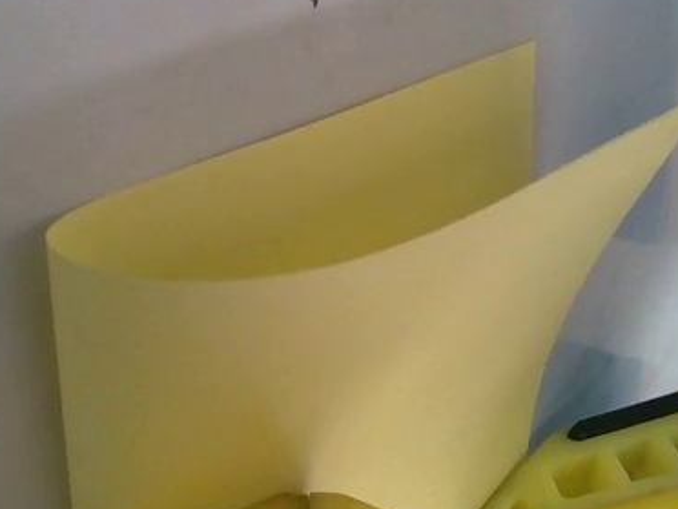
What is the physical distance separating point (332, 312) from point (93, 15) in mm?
46

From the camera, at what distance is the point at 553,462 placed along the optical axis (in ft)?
0.49

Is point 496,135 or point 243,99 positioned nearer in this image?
point 243,99

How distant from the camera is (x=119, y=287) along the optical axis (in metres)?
0.07

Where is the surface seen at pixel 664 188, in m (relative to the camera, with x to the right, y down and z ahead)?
(0.089, -0.018, 0.201)

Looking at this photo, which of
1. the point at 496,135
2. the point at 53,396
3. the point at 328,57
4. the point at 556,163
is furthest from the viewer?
the point at 556,163

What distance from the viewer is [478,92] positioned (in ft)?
0.36

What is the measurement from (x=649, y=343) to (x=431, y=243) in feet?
0.49

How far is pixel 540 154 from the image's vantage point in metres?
0.13

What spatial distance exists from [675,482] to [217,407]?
9.8cm

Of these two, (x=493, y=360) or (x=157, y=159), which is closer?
(x=157, y=159)

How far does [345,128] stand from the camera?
8.8 cm

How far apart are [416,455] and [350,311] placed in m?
0.04

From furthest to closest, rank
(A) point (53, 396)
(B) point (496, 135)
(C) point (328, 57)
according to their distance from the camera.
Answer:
(B) point (496, 135), (C) point (328, 57), (A) point (53, 396)

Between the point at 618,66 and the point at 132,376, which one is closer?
the point at 132,376

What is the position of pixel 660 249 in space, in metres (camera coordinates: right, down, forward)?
(0.092, -0.001, 0.210)

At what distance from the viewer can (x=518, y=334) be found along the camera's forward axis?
0.450 feet

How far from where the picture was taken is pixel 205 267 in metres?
0.07

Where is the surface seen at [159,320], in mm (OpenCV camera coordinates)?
(-18, 6, 70)

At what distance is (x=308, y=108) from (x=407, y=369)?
0.04 metres

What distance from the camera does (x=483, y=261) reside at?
0.12 m

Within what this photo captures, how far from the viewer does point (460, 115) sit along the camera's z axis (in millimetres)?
108

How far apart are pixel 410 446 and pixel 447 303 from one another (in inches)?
0.95
